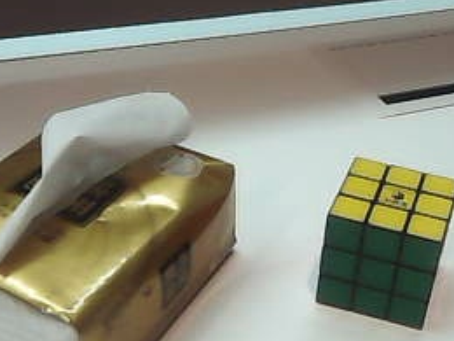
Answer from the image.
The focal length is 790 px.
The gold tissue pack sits 0.310 meters from the camera.
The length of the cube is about 0.079 meters.
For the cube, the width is 0.056 meters.
